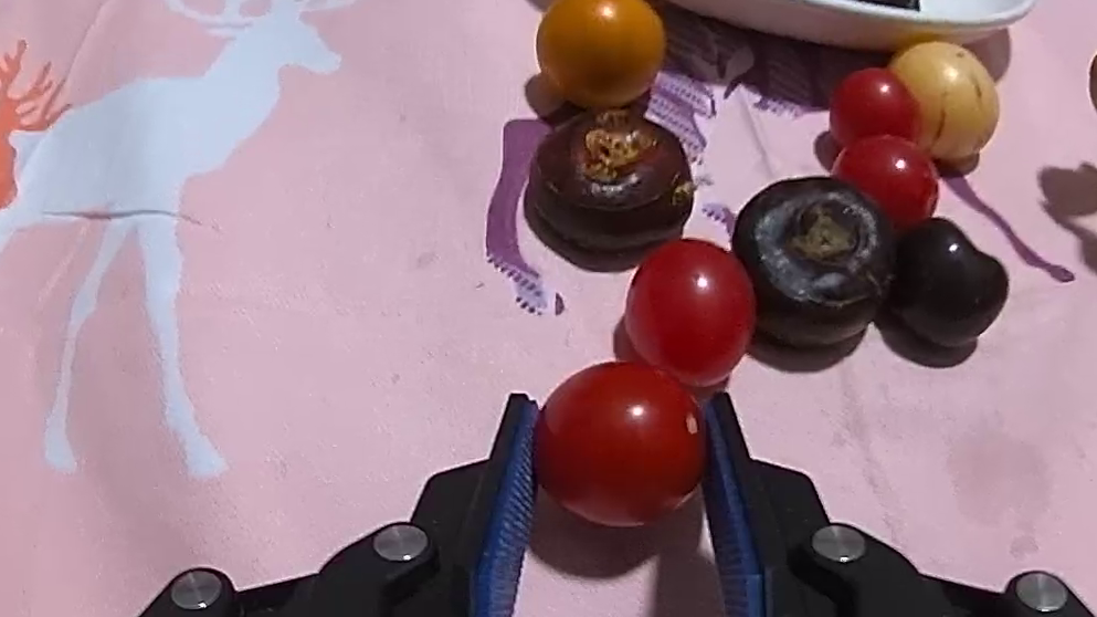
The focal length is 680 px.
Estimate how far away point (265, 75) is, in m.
0.207
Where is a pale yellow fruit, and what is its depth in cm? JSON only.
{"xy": [946, 100], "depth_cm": 19.6}
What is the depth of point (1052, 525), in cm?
13.0
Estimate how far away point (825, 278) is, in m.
0.149
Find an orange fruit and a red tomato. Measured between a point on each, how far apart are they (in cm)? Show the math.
Orange fruit: pixel (599, 45), depth: about 18.7 cm
Red tomato: pixel (622, 443), depth: about 10.4 cm
Difference across the image: about 8.8 cm
Depth difference = 18.7 - 10.4 = 8.3 cm
Straight-line distance = sqrt(difference across the image^2 + depth difference^2) = sqrt(8.8^2 + 8.3^2) = 12.1 cm
